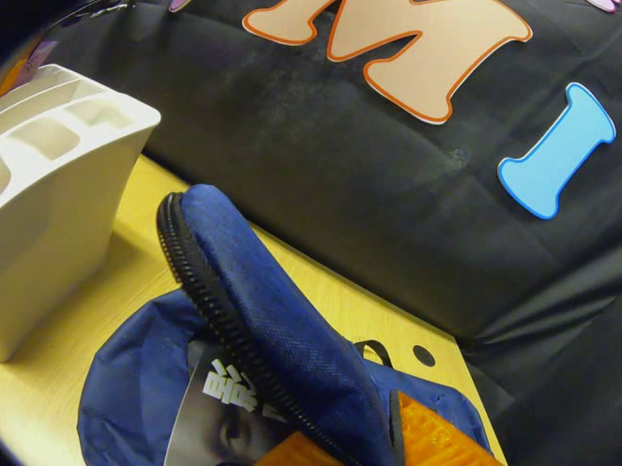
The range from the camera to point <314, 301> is 447 millimeters.
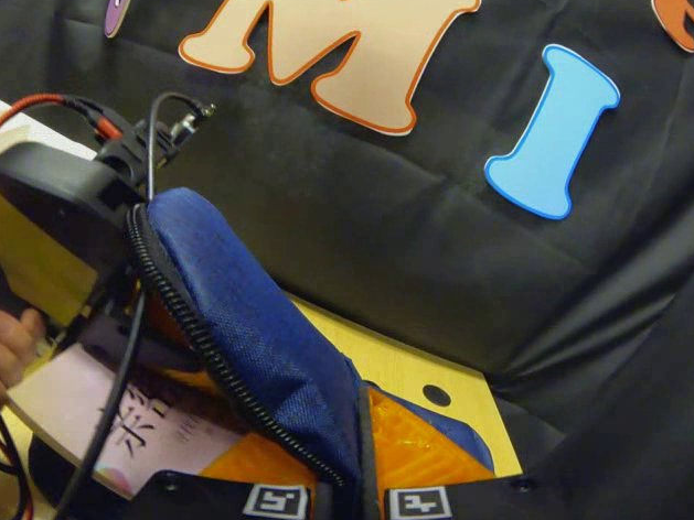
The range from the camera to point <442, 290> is 544 millimeters.
